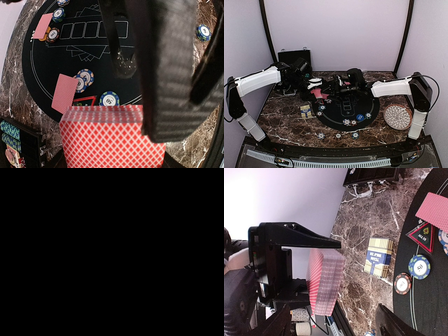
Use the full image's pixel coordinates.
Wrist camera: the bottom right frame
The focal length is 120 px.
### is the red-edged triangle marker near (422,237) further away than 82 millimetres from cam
Yes.

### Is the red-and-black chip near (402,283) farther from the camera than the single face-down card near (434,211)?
Yes.

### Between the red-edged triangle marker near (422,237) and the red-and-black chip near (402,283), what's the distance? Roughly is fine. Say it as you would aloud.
Ninety-six millimetres.

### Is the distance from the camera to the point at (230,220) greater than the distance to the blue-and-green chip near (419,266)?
Yes.

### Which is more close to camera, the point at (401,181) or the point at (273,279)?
The point at (273,279).

